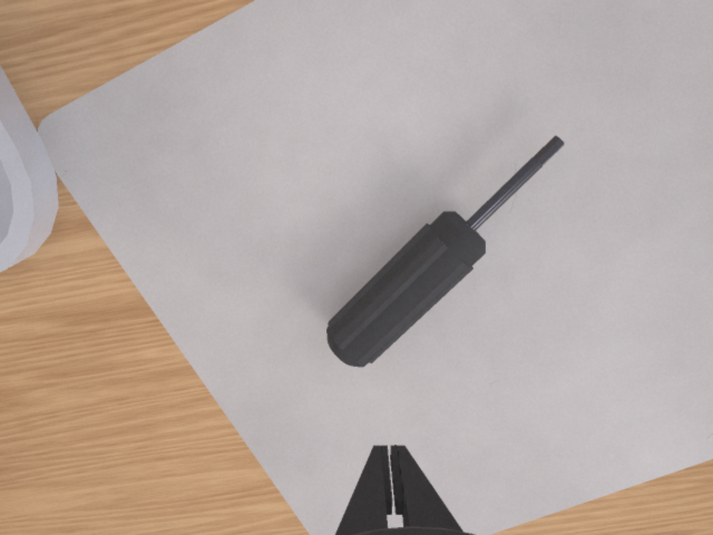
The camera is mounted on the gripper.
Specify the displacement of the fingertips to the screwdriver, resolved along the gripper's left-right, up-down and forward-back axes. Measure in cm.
right 1.2 / up 5.0 / forward 3.1
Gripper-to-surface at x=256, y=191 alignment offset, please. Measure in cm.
left 4.8 / up 7.6
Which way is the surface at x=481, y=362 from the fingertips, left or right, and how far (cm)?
right 4.4
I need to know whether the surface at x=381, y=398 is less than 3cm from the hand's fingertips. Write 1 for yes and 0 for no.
0
